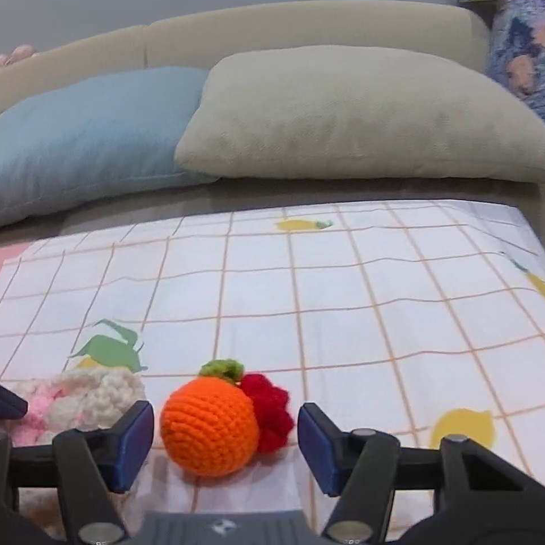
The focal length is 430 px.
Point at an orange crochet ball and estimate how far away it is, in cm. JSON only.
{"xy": [209, 425], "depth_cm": 15.2}
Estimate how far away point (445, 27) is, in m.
0.84
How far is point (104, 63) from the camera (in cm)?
98.0
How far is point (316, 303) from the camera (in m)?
0.26
